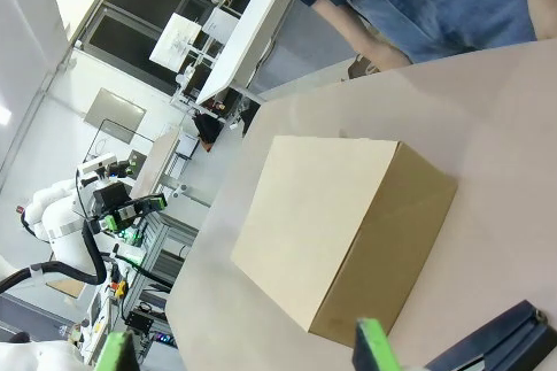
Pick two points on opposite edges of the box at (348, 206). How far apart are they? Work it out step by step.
Real span ≈ 18.7 cm
Edge pixels: (300, 326), (375, 140)
Apparent span = √((375 − 300)² + (326 − 140)²) = 201 px
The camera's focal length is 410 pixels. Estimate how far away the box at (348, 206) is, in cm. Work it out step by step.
Depth = focal length × real span / apparent span = 410 × 18.7 / 201 = 38.1 cm
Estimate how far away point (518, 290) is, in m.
0.255
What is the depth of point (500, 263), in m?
0.280
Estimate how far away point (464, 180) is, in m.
0.351
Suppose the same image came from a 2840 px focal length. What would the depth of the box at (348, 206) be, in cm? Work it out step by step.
Depth = focal length × real span / apparent span = 2840 × 18.7 / 201 = 264.2 cm
